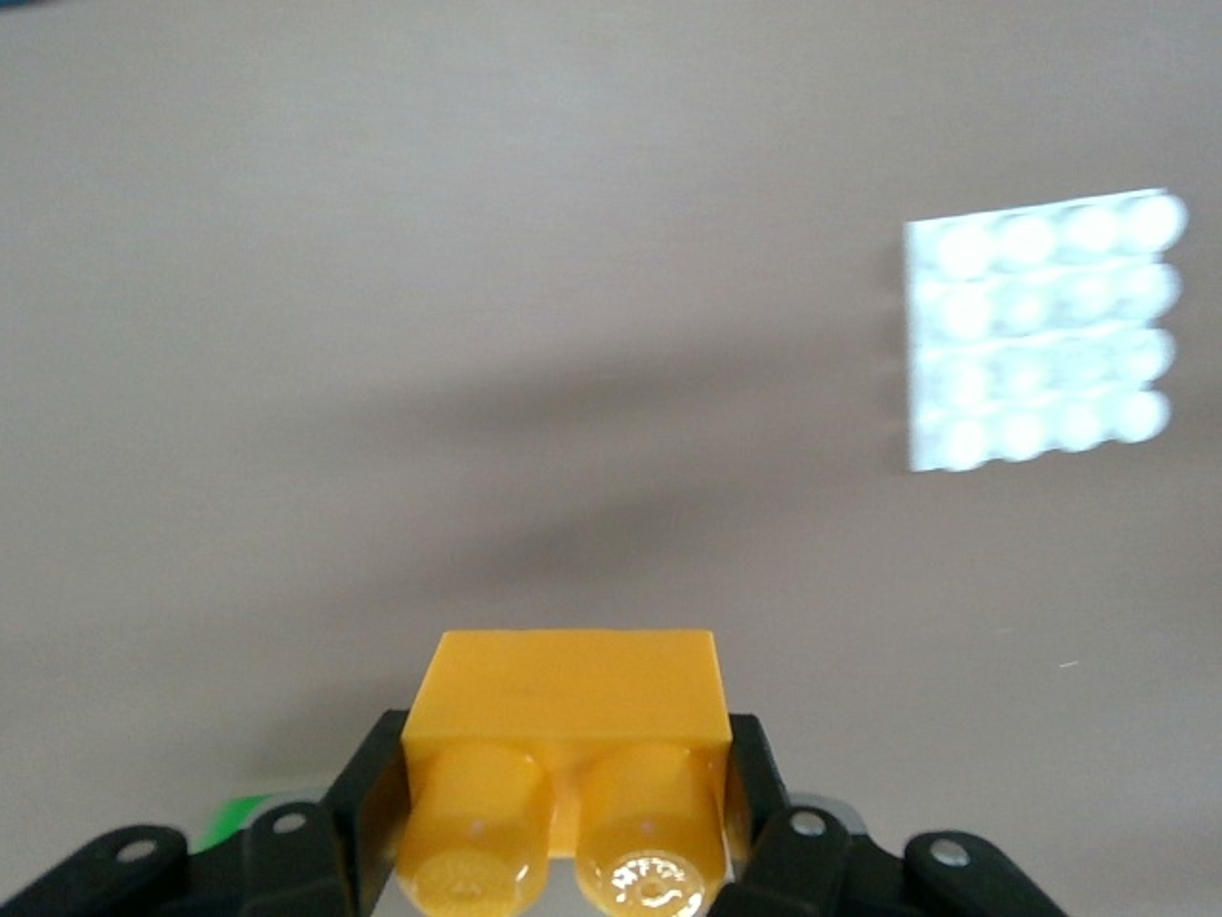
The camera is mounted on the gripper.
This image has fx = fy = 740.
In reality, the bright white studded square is 13.4 cm wide.
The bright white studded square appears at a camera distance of 37.2 cm.
